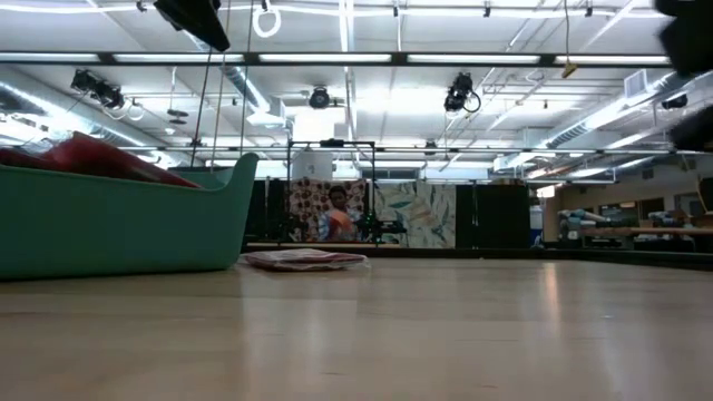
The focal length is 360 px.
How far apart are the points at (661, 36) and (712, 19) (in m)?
0.03
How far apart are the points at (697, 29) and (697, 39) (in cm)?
0.5
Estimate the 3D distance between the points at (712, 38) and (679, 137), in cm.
10.0
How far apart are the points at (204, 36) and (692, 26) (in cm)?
34.0
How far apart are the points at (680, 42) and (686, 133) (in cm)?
8.4
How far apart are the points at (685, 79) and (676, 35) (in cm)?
2.6
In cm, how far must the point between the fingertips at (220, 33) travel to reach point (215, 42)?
1.9
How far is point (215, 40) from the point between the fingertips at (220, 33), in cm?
2.0
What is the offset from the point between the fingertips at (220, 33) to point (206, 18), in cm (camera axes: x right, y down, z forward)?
-0.2, -0.1, -2.3
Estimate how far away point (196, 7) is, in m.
0.27
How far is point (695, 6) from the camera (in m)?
0.19
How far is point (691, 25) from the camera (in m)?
0.20
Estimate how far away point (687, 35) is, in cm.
20.0
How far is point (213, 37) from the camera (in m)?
0.32
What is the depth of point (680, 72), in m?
0.21
